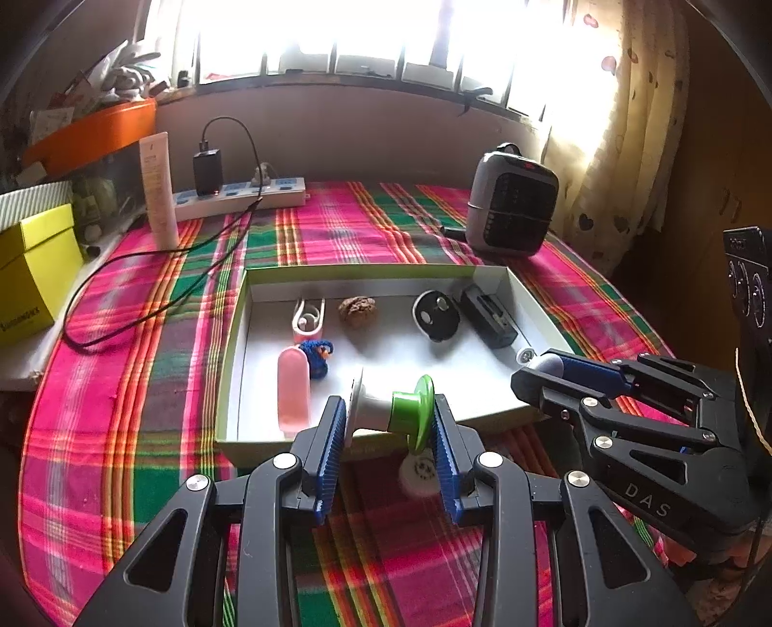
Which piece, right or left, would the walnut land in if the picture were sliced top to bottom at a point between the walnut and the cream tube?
right
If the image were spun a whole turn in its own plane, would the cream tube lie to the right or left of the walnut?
left
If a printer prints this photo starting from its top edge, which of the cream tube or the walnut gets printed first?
the cream tube
